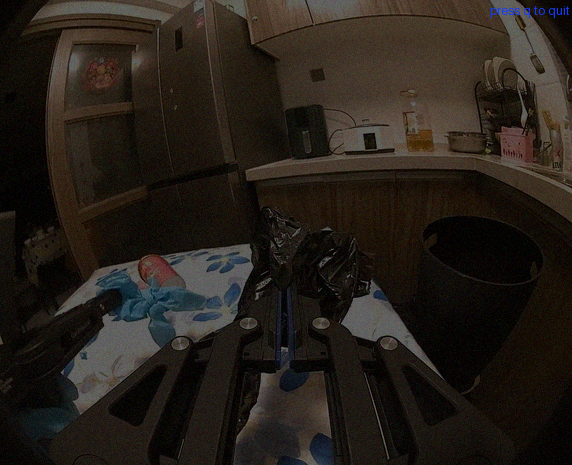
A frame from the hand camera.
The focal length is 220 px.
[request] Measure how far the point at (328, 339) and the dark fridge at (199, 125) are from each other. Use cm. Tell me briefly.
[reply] Straight line: 97.2 cm.
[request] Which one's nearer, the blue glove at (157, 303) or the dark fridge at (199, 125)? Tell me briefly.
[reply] The blue glove.
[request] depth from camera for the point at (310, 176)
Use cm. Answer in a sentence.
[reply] It's roughly 86.4 cm from the lens.
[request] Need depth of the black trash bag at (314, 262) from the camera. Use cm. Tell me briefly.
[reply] Around 12.7 cm.
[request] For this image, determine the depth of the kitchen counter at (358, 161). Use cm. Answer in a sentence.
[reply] The kitchen counter at (358, 161) sits about 75.0 cm away.
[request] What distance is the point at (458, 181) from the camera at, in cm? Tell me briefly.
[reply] Somewhere near 61.3 cm.
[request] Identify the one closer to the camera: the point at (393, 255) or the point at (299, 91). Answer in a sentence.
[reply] The point at (393, 255) is closer.
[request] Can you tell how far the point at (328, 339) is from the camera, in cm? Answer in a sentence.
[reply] It's roughly 7.2 cm from the lens.
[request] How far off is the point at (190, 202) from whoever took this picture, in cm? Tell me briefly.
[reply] 101.8 cm from the camera.
